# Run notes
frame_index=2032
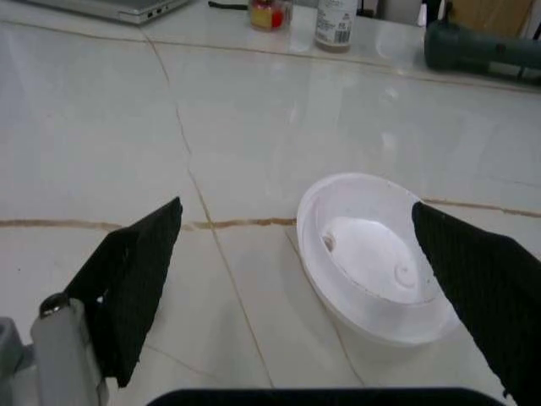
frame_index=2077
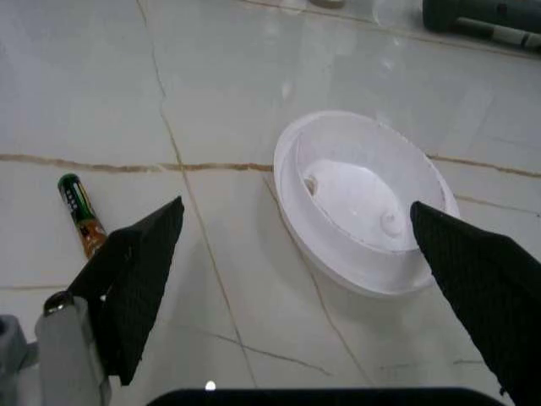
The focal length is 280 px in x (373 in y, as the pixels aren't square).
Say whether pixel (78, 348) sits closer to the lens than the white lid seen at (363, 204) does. yep
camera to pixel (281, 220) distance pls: about 0.147 m
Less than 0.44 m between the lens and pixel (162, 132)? yep
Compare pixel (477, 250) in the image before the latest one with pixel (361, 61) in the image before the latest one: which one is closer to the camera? pixel (477, 250) in the image before the latest one
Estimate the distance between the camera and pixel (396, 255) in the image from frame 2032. about 0.156 m
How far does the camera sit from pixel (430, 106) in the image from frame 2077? about 0.238 m
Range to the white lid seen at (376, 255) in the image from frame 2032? about 0.155 m
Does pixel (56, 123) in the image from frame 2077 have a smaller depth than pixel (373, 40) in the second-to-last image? yep
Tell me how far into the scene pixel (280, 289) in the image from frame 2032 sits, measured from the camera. about 0.155 m
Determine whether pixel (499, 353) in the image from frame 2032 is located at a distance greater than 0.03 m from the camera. yep
